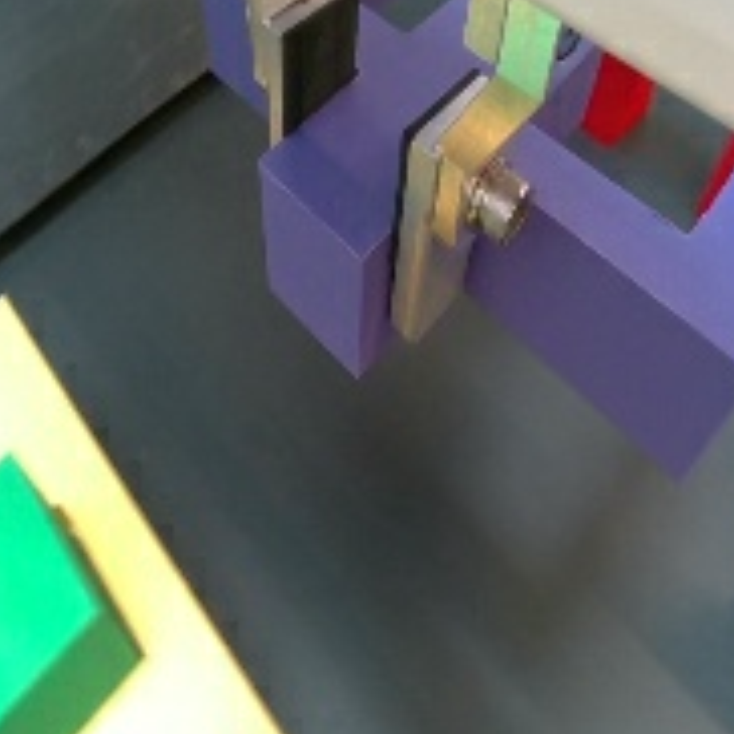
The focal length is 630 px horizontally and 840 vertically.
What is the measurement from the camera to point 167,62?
288 millimetres

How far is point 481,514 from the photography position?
211mm

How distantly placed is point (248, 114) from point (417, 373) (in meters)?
0.14

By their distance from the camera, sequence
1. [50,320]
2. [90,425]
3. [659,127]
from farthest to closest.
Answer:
[659,127] > [50,320] > [90,425]

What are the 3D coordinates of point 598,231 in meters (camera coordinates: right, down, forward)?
(0.050, -0.022, 0.141)

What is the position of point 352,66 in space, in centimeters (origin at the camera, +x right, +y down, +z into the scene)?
(-0.4, -5.7, 15.9)

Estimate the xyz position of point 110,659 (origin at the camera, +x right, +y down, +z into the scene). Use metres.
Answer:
(-0.053, 0.045, 0.127)

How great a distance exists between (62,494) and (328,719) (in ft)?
0.29

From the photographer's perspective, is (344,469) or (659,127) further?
(659,127)

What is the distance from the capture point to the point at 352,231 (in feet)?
0.45

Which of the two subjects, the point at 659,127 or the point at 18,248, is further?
the point at 659,127

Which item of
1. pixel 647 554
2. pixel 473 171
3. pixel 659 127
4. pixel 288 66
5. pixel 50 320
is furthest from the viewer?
pixel 659 127

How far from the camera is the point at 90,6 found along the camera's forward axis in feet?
0.88

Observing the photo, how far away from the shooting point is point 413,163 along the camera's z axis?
124mm

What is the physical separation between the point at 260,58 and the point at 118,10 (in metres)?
0.17

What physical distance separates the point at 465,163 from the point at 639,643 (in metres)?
0.13

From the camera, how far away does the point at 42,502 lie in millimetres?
128

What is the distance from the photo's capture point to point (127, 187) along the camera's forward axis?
279mm

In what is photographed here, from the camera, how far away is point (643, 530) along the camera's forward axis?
0.686 ft

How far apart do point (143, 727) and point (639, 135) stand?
10.55 inches

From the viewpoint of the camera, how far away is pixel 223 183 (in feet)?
0.92

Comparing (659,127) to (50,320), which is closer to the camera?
(50,320)

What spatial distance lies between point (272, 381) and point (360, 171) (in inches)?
3.98
